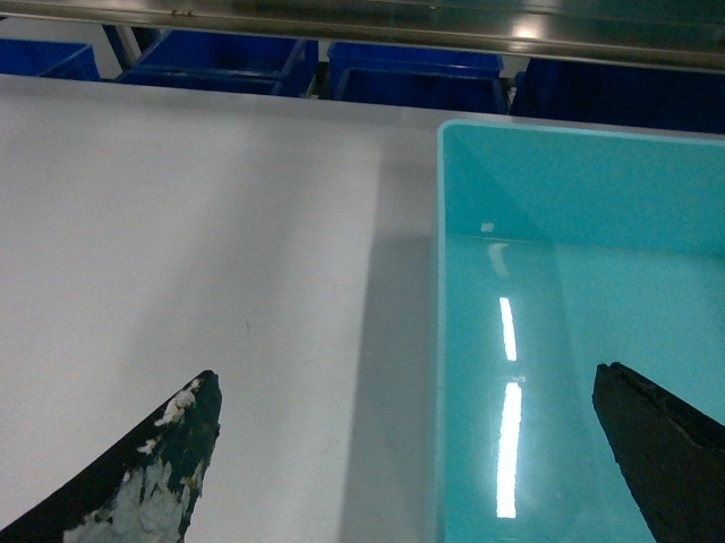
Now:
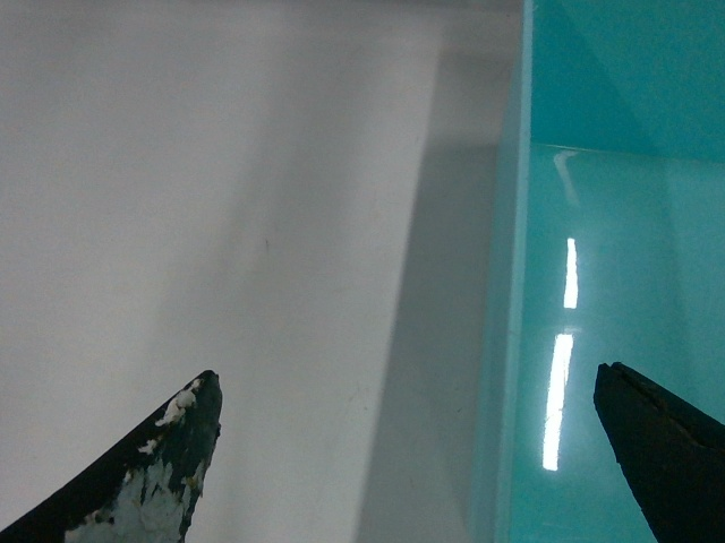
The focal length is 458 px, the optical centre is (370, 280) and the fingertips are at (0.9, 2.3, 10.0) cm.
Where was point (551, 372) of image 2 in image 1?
[501, 415]
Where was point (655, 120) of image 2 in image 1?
[541, 218]
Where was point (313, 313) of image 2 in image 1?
[288, 381]
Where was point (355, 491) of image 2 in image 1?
[332, 525]
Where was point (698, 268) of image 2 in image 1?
[583, 329]
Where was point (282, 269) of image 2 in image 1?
[261, 346]
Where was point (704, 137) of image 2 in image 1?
[577, 229]
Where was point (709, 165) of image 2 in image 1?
[586, 249]
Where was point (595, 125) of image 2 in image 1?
[499, 221]
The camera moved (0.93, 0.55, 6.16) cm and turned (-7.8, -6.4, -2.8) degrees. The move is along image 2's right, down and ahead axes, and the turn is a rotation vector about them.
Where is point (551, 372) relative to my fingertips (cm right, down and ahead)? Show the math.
Same point in image 1: (501, 415)
Lens distortion: small
Without the rotation = (501, 415) rotated by (7.8, 6.4, 2.8) degrees = (548, 361)
Shift in y = 361 − 372 = -11 px
Pixels from centre = 361 − 280 = 81 px
Depth = (focal length × move down − pixels from centre × move ahead) ÷ shift = (458 × 0.55 − 81 × 6.16) ÷ (-11) = (251.9 − 498.96) ÷ (-11) = -247.06 ÷ (-11) = 22.5 cm
Right of the camera = (x − centre x) × depth ÷ focal length = (551 − 370) × 22.5 ÷ 458 = 8.9 cm
Down from the camera = (y − centre y) × depth ÷ focal length = (372 − 280) × 22.5 ÷ 458 = 4.5 cm
Offset = (right, down, depth) − fingertips = (8.9, 4.5, 22.5) − (0.9, 2.3, 10.0) = (8.0, 2.2, 12.5) cm
Between the fingers? no
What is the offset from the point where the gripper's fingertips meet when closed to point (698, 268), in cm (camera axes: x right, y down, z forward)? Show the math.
Same point in image 1: (583, 329)
Lens distortion: small
Without the rotation = (583, 329) rotated by (7.8, 6.4, 2.8) degrees = (646, 280)
Shift in x = 646 − 698 = -52 px
Pixels from centre = 646 − 370 = 276 px
Depth = (focal length × move right − pixels from centre × move ahead) ÷ shift = (458 × 0.93 − 276 × 6.16) ÷ (-52) = (425.94 − 1700.16) ÷ (-52) = -1274.22 ÷ (-52) = 24.5 cm
Right of the camera ≈ 17.8 cm
Down from the camera ≈ -0.6 cm
Offset = (right, down, depth) − fingertips = (17.8, -0.6, 24.5) − (0.9, 2.3, 10.0) = (16.9, -2.9, 14.5) cm
Between the fingers? no
